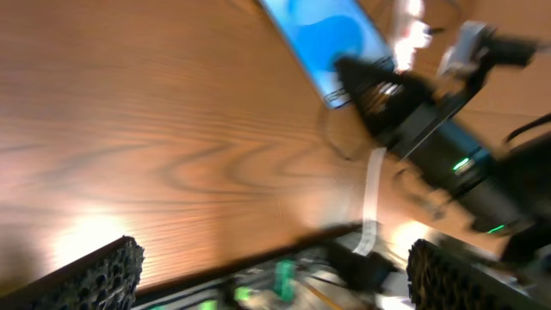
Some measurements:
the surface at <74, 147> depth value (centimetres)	28.9
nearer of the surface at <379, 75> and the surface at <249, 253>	surface at <379, 75>
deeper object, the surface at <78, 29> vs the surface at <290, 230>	surface at <290, 230>
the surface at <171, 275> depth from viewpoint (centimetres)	39.5
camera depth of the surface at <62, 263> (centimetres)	30.6
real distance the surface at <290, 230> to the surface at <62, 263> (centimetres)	34.7
